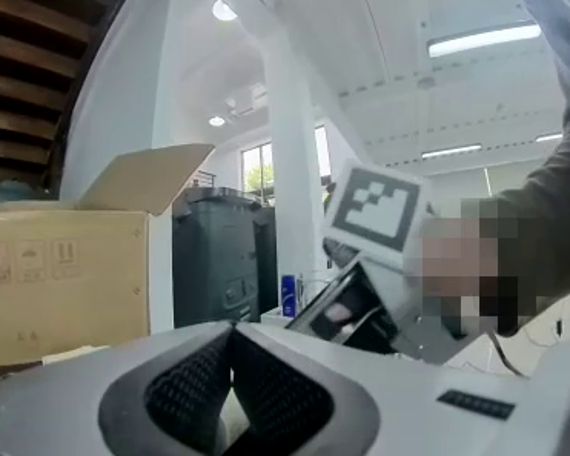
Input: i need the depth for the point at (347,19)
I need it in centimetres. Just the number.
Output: 166.4
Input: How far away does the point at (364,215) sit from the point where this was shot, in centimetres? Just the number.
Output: 16.9
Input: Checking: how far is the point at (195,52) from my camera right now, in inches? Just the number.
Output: 88.3
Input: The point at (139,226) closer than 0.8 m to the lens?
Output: yes
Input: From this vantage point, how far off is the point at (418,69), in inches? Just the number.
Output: 93.6
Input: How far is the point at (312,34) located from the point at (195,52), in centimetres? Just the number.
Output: 145.1
